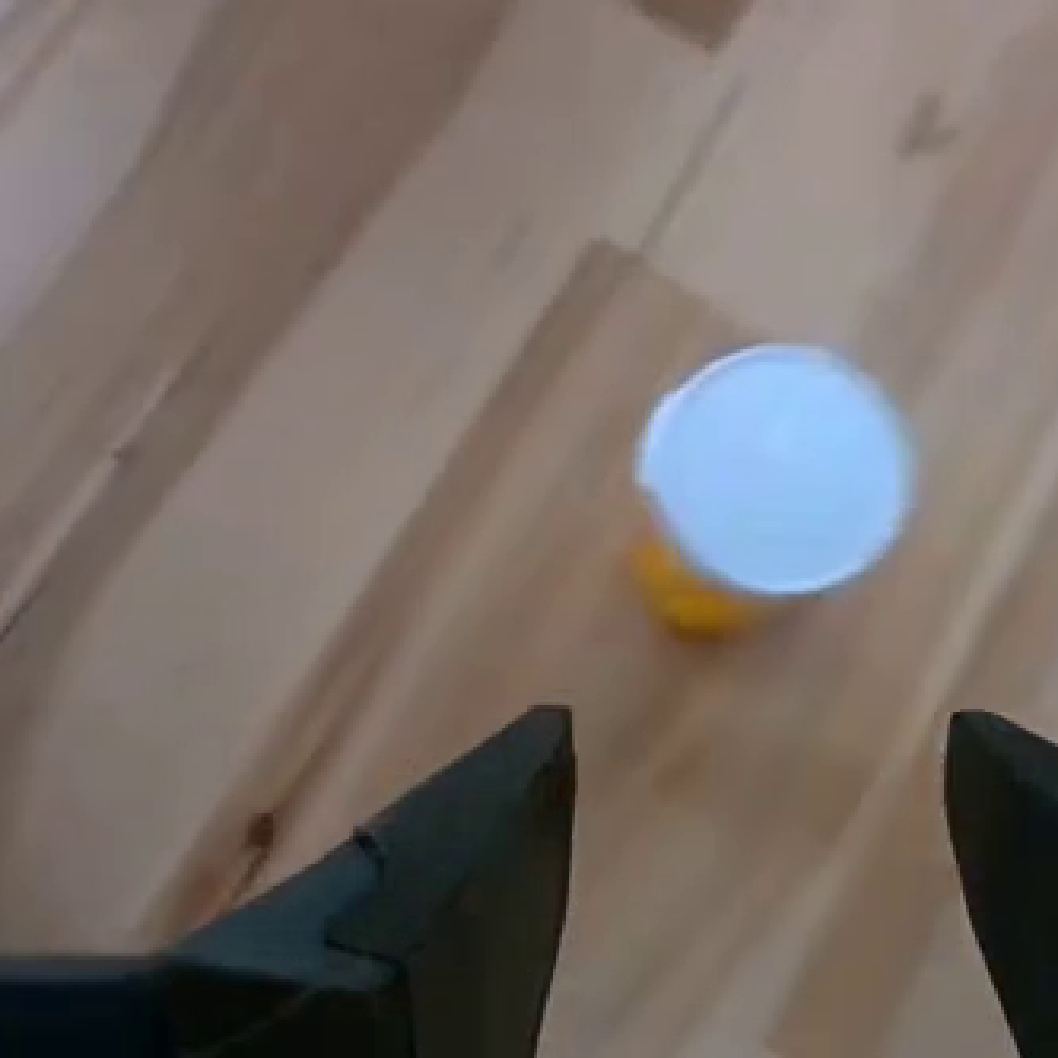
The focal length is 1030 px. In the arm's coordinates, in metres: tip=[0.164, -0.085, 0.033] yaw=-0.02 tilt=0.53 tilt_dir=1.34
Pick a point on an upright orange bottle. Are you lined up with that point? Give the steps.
Upright orange bottle: at (760, 490)
Going straight down, the gripper lands at: (708, 759)
Offset right in the image ≈ -0.002 m
Offset up in the image ≈ 0.029 m
Image right, in the arm's axes = (cos(yaw), sin(yaw)) = (cos(-0.02), sin(-0.02)) = (1.000, -0.020)
Image up, in the arm's axes = (-sin(yaw), cos(yaw)) = (0.020, 1.000)
Move = offset right * image right + offset up * image up = -0.002 * (1.000, -0.020) + 0.029 * (0.020, 1.000) = (-0.001, 0.029) m
Target = tip + move = (0.164, -0.085) + (-0.001, 0.029) = (0.163, -0.056) m
Length of the move = sqrt((-0.001)^2 + 0.029^2) = 0.029 m
Lined up (within 0.02 m)? 0.029 >= 0.02, so no
